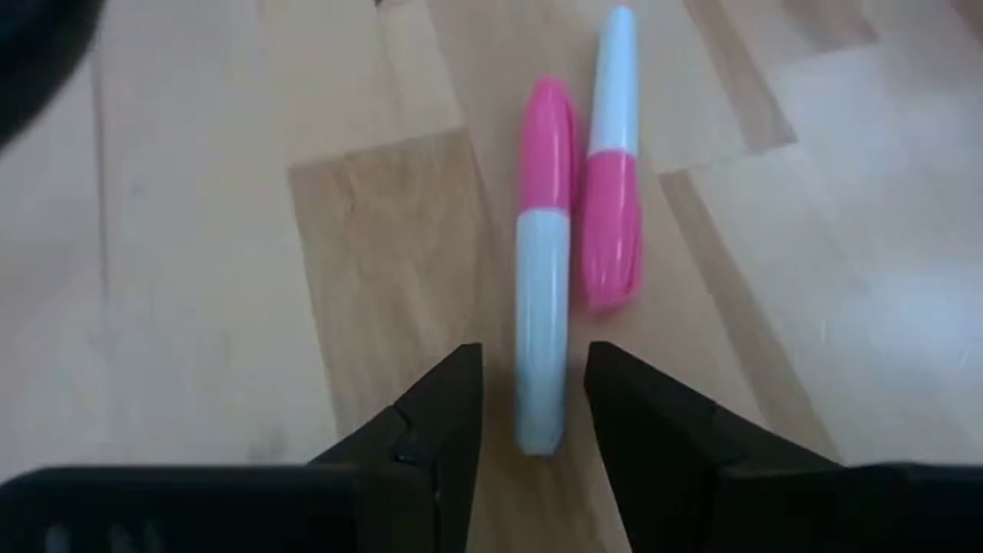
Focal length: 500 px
| gripper-frame in-plane gripper move to the marker at (550,154) (mm; count right and up as positive) | (3, 44) |
| the marker at (550,154) distance along gripper axis (mm) | 20 |
